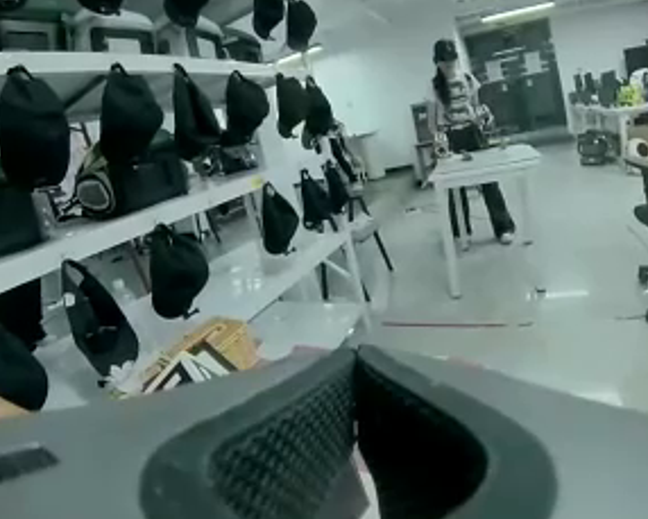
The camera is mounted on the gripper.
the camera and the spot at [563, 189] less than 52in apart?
No
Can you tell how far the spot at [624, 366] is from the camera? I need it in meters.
1.095m
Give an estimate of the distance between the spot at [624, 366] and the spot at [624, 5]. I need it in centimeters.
530.5cm
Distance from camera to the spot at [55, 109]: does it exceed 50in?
No
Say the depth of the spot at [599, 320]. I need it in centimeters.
136.5cm
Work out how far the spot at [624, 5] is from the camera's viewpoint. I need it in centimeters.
290.6cm
